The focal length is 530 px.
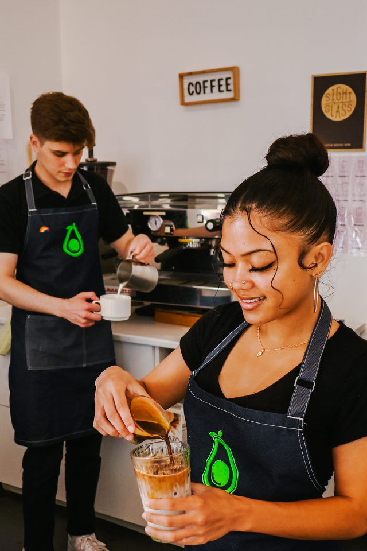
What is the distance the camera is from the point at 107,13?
2857 mm

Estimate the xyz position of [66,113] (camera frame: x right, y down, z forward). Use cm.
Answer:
(-41, -57, 187)

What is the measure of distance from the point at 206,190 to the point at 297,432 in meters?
1.82

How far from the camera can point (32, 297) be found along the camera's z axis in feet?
6.13

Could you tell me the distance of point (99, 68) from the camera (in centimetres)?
294

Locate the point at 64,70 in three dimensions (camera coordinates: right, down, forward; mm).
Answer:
(-691, -1187, 3082)

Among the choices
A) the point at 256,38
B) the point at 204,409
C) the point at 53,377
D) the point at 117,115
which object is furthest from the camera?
the point at 117,115

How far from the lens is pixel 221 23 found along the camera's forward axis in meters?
2.50

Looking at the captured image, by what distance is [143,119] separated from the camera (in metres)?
2.82

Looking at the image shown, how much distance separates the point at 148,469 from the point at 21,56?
8.66ft

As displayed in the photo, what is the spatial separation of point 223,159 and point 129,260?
0.85 meters

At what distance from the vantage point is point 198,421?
1.16m

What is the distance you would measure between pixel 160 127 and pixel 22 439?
5.45 ft

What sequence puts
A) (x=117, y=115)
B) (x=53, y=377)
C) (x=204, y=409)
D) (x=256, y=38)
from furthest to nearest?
1. (x=117, y=115)
2. (x=256, y=38)
3. (x=53, y=377)
4. (x=204, y=409)

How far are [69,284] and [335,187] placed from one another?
1197 millimetres

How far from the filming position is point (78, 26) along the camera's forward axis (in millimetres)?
2980

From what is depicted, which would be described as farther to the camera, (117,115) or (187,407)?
(117,115)

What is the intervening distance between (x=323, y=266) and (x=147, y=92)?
6.67 feet

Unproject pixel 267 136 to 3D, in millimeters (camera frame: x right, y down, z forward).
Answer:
(390, -644, 2467)

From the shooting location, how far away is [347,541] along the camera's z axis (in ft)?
7.12

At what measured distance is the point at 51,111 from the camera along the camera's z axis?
1.87m

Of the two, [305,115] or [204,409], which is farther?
[305,115]

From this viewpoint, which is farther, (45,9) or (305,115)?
(45,9)
